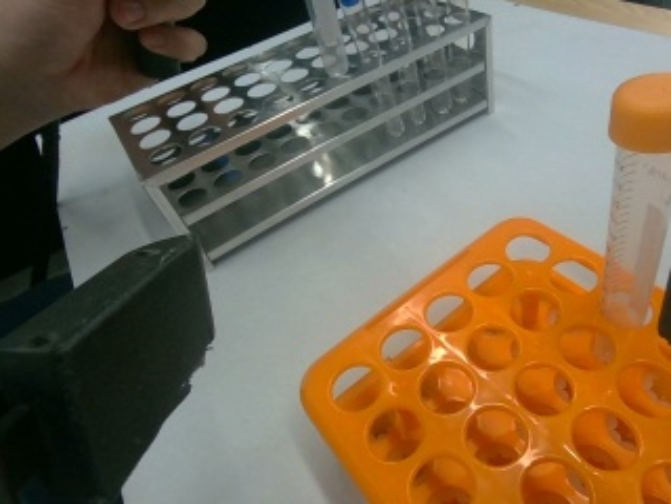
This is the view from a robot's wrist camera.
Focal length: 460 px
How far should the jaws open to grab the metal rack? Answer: 0.112 metres
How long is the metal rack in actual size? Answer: 0.240 metres
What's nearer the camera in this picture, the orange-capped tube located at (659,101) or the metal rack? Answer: The orange-capped tube
